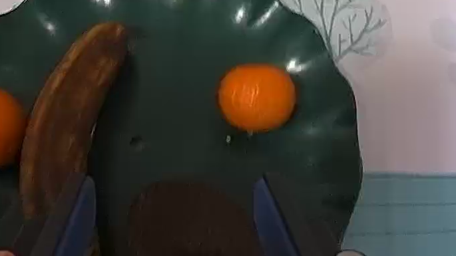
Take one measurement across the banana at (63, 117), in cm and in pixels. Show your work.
Real size ≈ 3.3 cm
Edge pixels: (32, 107), (93, 128)
Size in the image = sqrt((93 - 32)^2 + (128 - 107)^2) = 65 px
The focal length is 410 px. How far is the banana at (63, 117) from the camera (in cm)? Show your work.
Distance = focal length * real size / size in the image = 410 * 3.3 / 65 = 20.8 cm
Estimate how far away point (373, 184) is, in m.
0.206
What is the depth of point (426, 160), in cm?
20.8
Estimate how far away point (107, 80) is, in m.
0.216
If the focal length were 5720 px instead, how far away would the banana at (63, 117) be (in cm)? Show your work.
Distance = focal length * real size / size in the image = 5720 * 3.3 / 65 = 290.4 cm
